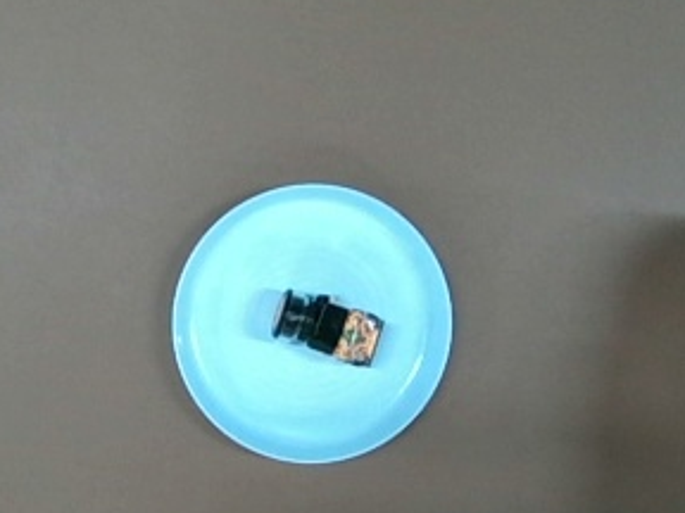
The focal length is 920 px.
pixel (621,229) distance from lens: 0.66 m
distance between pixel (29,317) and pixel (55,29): 0.19 m
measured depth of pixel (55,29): 0.61 m
